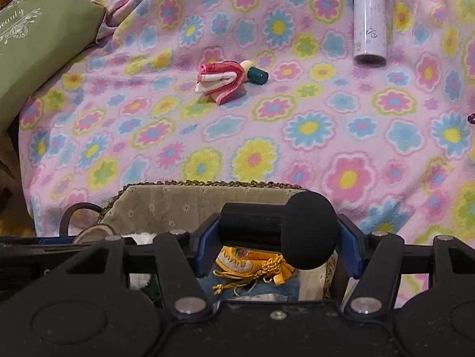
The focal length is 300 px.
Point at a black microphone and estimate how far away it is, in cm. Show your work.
Location: (300, 229)
Opposite edges: (309, 191), (309, 269)
Size in the image = 269 − 191 = 78 px
Physical size ≈ 3.3 cm
Depth = focal length × physical size / size in the image = 300 × 3.3 / 78 = 12.7 cm
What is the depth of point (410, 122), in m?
0.365
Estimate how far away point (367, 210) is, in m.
0.295
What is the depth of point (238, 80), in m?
0.474
